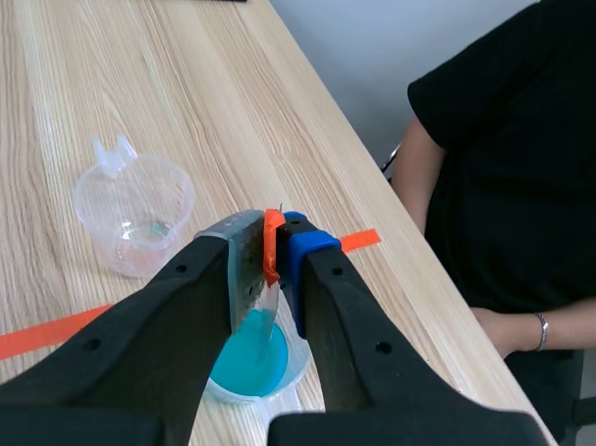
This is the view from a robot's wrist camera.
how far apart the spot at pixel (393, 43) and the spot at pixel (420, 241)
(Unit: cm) 50.7 cm
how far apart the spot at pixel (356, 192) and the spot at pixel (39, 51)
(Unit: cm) 44.5 cm
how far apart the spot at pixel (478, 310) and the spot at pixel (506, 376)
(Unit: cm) 21.0 cm
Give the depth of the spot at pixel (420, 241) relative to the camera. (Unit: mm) 493 mm
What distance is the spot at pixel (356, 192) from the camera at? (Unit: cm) 50.9 cm
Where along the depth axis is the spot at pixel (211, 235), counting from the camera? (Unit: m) 0.105 m
